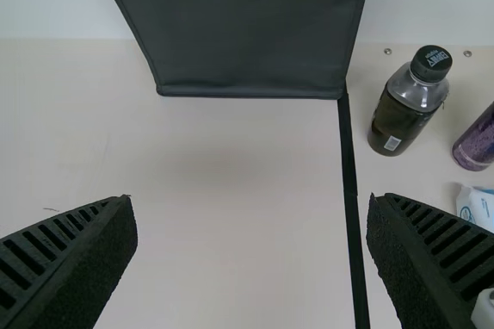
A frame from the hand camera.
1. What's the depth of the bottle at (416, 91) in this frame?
Roughly 0.394 m.
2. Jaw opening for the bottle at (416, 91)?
Roughly 0.068 m.
